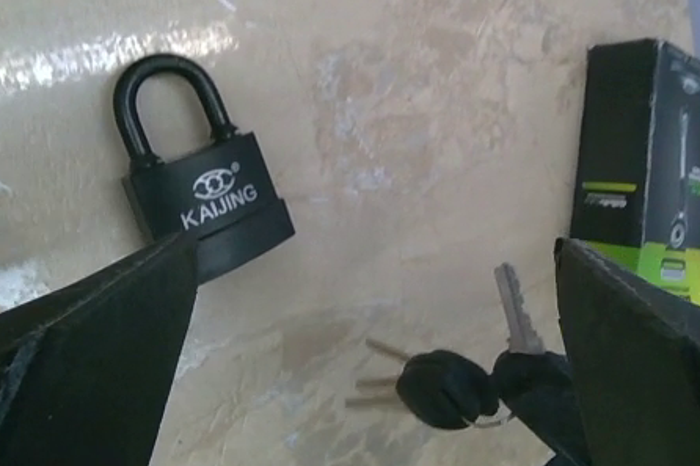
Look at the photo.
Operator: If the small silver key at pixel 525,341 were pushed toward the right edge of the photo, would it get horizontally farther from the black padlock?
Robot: Yes.
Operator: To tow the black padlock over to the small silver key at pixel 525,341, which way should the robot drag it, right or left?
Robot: Right.
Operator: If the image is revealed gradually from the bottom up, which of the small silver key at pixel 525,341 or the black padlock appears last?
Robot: The black padlock.
